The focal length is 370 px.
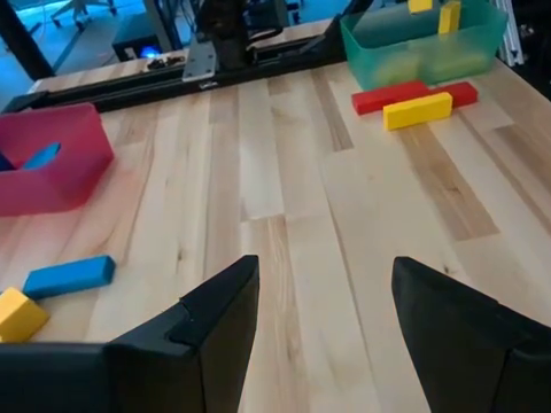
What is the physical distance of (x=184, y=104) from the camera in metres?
0.564

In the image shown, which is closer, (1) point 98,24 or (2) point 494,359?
(2) point 494,359

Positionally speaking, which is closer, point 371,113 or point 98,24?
point 371,113

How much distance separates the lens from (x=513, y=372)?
55mm

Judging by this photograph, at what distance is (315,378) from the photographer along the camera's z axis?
9.77 inches

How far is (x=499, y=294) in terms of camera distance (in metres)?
0.261

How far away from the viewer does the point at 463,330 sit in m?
0.068

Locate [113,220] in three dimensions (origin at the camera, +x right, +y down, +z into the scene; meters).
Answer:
(-0.173, 0.015, 0.405)

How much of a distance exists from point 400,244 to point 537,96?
27.6cm

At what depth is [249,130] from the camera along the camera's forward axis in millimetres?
479

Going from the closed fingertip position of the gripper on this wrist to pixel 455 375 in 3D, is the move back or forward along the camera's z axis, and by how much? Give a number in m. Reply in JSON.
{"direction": "back", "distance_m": 0.038}

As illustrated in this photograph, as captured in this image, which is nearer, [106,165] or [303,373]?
[303,373]

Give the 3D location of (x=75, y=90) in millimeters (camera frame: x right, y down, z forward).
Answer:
(-329, -192, 626)

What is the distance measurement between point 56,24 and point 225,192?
4085mm

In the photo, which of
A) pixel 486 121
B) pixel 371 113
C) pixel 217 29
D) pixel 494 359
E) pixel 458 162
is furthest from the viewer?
pixel 217 29

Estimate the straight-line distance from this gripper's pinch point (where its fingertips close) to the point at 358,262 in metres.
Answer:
0.206

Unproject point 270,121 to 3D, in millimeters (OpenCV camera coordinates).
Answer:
(-6, -111, 486)

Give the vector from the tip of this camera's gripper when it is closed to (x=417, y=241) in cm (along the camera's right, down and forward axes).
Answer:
(10.5, 1.0, 20.0)

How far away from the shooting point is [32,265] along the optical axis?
380 millimetres

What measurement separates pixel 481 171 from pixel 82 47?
350.6 centimetres

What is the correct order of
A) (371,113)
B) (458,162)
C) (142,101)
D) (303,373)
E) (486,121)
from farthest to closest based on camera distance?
(142,101) → (371,113) → (486,121) → (458,162) → (303,373)

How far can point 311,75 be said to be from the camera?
1.820ft

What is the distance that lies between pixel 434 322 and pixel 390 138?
0.362 m

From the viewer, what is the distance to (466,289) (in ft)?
0.262

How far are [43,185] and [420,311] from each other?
0.419 meters

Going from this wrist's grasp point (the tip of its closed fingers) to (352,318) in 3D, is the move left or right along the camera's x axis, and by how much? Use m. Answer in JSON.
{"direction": "right", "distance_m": 0.042}

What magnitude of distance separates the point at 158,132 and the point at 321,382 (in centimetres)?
40.0
